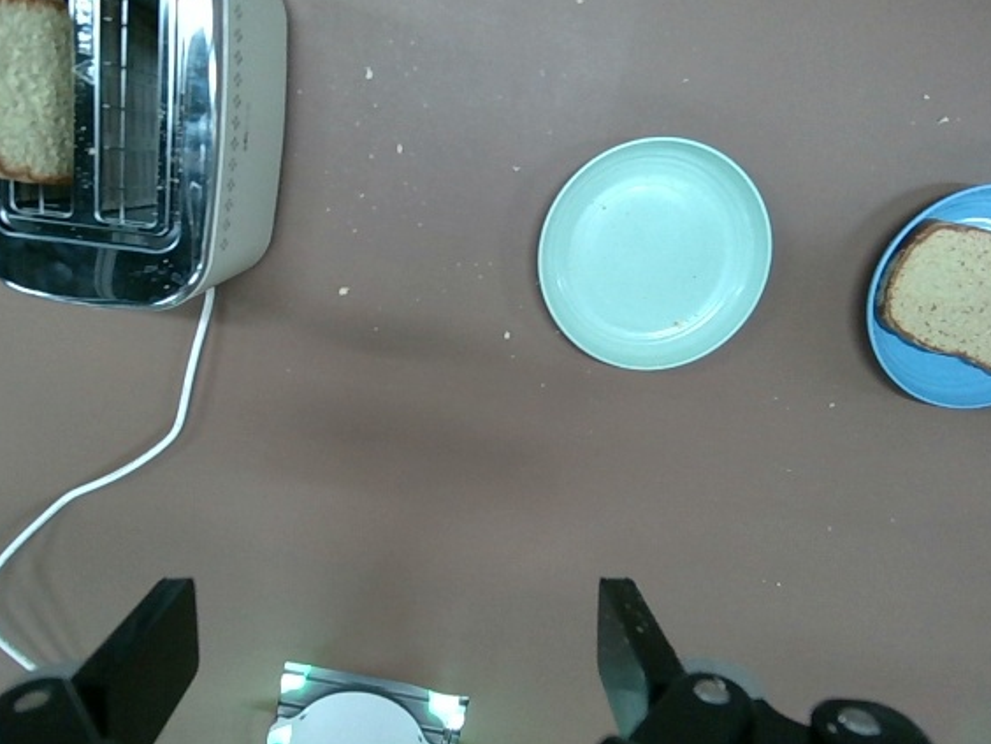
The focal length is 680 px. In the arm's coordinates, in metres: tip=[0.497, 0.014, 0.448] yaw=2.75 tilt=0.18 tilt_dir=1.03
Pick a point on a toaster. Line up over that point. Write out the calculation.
Toaster: pixel (166, 208)
Going straight down, the gripper lands at: (443, 270)
Error right in the picture ≈ -0.163 m
Error up in the picture ≈ 0.072 m
Picture right, in the arm's axes = (cos(yaw), sin(yaw)) = (cos(2.75), sin(2.75)) = (-0.924, 0.382)
Picture up, in the arm's axes = (-sin(yaw), cos(yaw)) = (-0.382, -0.924)
Move = error right * picture right + error up * picture up = -0.163 * (-0.924, 0.382) + 0.072 * (-0.382, -0.924) = (0.123, -0.129) m
Target = tip + move = (0.497, 0.014) + (0.123, -0.129) = (0.620, -0.115) m
Length of the move = sqrt(0.123^2 + (-0.129)^2) = 0.178 m
Lined up already (within 0.02 m)? 0.178 >= 0.02, so no
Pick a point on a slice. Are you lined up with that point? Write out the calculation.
Slice: pixel (9, 44)
Going straight down, the gripper lands at: (443, 270)
Error right in the picture ≈ -0.228 m
Error up in the picture ≈ 0.164 m
Picture right, in the arm's axes = (cos(yaw), sin(yaw)) = (cos(2.75), sin(2.75)) = (-0.924, 0.382)
Picture up, in the arm's axes = (-sin(yaw), cos(yaw)) = (-0.382, -0.924)
Move = error right * picture right + error up * picture up = -0.228 * (-0.924, 0.382) + 0.164 * (-0.382, -0.924) = (0.148, -0.239) m
Target = tip + move = (0.497, 0.014) + (0.148, -0.239) = (0.645, -0.225) m
Length of the move = sqrt(0.148^2 + (-0.239)^2) = 0.281 m
Lined up (within 0.02 m)? 0.281 >= 0.02, so no
